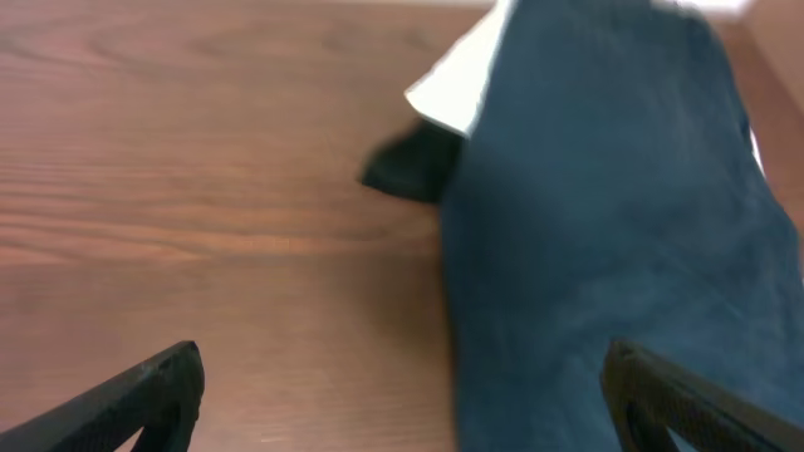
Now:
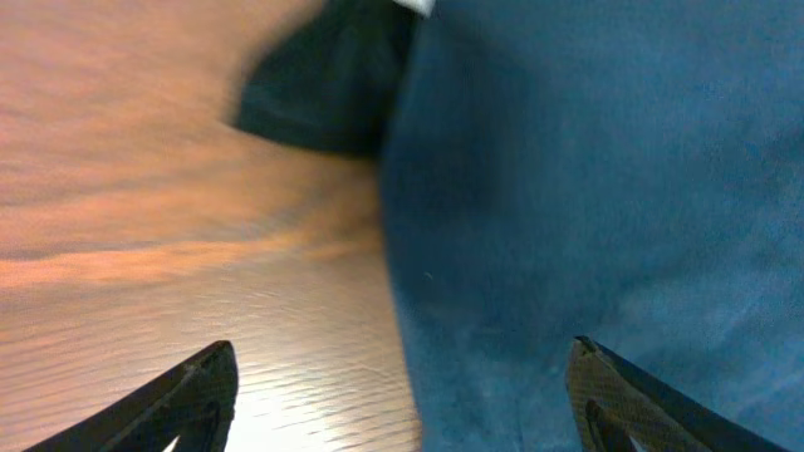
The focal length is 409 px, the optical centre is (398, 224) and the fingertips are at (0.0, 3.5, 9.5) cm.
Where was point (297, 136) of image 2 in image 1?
[393, 189]
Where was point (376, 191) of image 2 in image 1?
[436, 223]
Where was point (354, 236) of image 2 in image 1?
[422, 246]
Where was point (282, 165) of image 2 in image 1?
[382, 203]
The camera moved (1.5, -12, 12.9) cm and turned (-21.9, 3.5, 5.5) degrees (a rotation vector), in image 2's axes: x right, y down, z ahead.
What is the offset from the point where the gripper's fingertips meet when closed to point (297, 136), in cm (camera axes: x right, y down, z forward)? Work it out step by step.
In image 1: (393, 189)
Lens distortion: small
Corrected for the turn = (393, 189) rotated by (21.9, -3.5, -5.5) degrees = (354, 19)
Parallax in y = 19 - 136 = -117 px
Pixels from centre = 19 - 224 = -205 px
Depth = (focal length * move down - pixels from centre * move ahead) / parallax = (409 * (-12) - (-205) * 12.9) / (-117) = (-4908 - (-2644.5)) / (-117) = -2263.5 / (-117) = 19.3 cm
Right of the camera = (x - centre x) * depth / focal length = (297 - 398) * 19.3 / 409 = -4.8 cm
Down from the camera = (y - centre y) * depth / focal length = (136 - 224) * 19.3 / 409 = -4.2 cm
Offset = (right, down, depth) - fingertips = (-4.8, -4.2, 19.3) - (0.0, 3.5, 9.5) = (-4.8, -7.7, 9.8) cm
Between the fingers? no
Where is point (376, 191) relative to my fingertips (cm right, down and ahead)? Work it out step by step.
In image 1: (436, 223)
Lens distortion: small
Corrected for the turn = (436, 223) rotated by (21.9, -3.5, -5.5) degrees = (404, 56)
Parallax in y = 56 - 191 = -135 px
Pixels from centre = 56 - 224 = -168 px
Depth = (focal length * move down - pixels from centre * move ahead) / parallax = (409 * (-12) - (-168) * 12.9) / (-135) = (-4908 - (-2167.2)) / (-135) = -2740.8 / (-135) = 20.3 cm
Right of the camera = (x - centre x) * depth / focal length = (376 - 398) * 20.3 / 409 = -1.1 cm
Down from the camera = (y - centre y) * depth / focal length = (191 - 224) * 20.3 / 409 = -1.6 cm
Offset = (right, down, depth) - fingertips = (-1.1, -1.6, 20.3) - (0.0, 3.5, 9.5) = (-1.1, -5.1, 10.8) cm
Between the fingers? no
